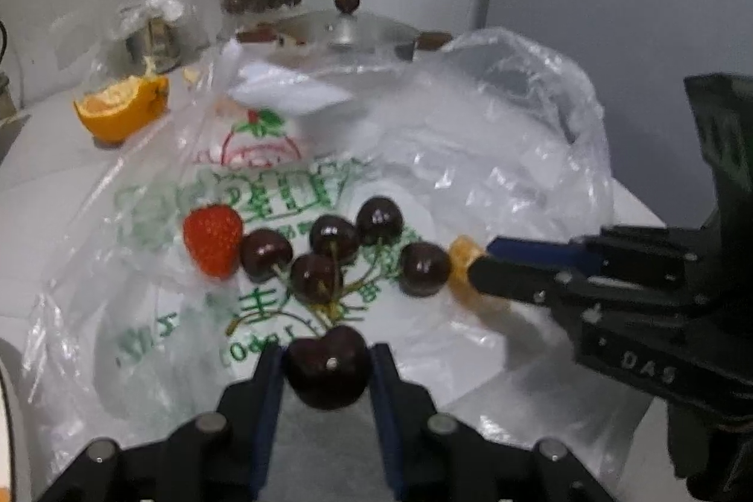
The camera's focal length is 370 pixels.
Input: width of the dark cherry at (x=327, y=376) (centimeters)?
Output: ~2.6 centimeters
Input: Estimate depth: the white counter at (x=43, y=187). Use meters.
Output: ~0.258 meters
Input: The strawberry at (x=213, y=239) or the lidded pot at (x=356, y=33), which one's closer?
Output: the strawberry
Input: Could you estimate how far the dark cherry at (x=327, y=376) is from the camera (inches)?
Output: ~4.2 inches
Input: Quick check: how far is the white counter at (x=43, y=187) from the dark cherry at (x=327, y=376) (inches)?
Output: ~12.3 inches
